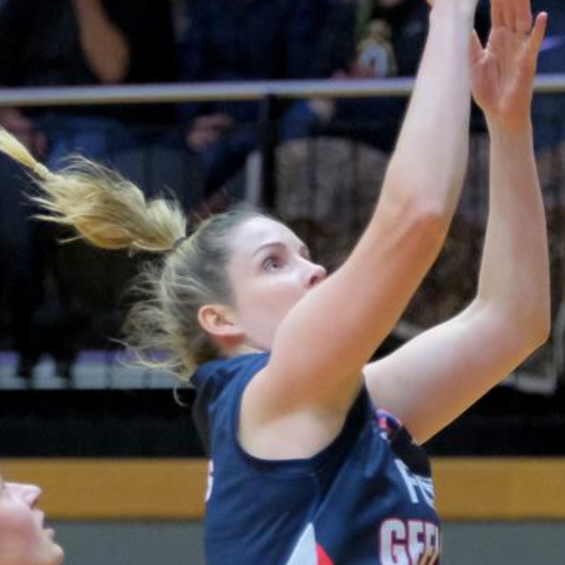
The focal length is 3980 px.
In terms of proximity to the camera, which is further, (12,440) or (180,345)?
(12,440)

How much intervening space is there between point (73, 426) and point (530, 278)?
21.3ft

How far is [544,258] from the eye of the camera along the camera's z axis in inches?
215

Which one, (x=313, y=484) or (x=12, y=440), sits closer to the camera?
(x=313, y=484)

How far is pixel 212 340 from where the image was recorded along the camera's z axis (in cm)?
547

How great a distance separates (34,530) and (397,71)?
7.79 meters

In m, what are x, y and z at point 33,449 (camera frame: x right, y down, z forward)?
(-0.74, 0.50, 11.86)

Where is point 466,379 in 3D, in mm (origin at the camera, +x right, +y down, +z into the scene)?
(251, 132, 5447)

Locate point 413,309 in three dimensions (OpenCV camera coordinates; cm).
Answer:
(39, 8, 1181)

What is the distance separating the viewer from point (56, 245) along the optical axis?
12279mm

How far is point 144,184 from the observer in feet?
40.0

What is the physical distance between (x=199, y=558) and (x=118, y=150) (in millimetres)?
1603

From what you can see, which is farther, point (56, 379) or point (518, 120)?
point (56, 379)

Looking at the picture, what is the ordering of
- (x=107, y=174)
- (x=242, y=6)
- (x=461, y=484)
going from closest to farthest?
(x=107, y=174), (x=461, y=484), (x=242, y=6)

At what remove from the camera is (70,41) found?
43.3ft

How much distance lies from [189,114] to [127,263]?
1106 millimetres

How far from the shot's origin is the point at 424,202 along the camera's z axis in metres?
4.73

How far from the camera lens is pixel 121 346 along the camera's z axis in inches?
480

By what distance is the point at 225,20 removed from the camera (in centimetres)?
1315

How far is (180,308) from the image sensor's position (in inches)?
219

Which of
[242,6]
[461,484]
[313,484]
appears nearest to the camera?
[313,484]

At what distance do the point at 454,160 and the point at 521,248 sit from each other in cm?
68

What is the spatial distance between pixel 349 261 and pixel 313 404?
184 mm
